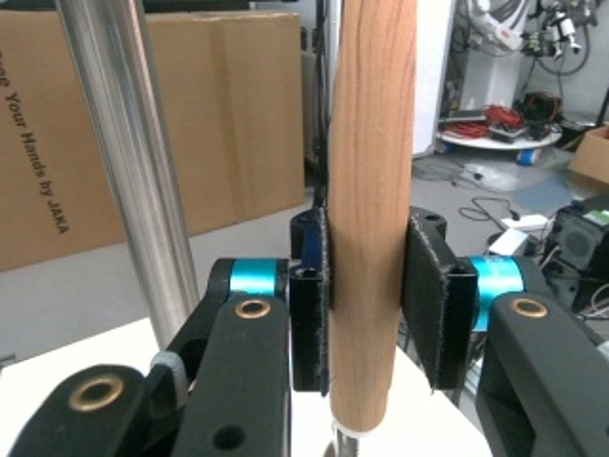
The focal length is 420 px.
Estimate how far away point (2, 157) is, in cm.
143.6
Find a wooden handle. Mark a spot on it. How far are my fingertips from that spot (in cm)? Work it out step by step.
Where the fingertips would meet: pixel (354, 252), depth ≈ 11.2 cm
Wooden handle: pixel (373, 96), depth ≈ 8.5 cm
Ahead = object depth − fingertip depth = 8.5 − 11.2 = -2.7 cm
Right of the fingertips ≈ 0.2 cm
Down from the fingertips ≈ -3.4 cm
Total distance = √(ahead² + right² + down²) = √((-2.7)² + 0.2² + (-3.4)²) = 4.3 cm
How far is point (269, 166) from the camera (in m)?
1.880
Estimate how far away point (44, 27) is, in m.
1.320
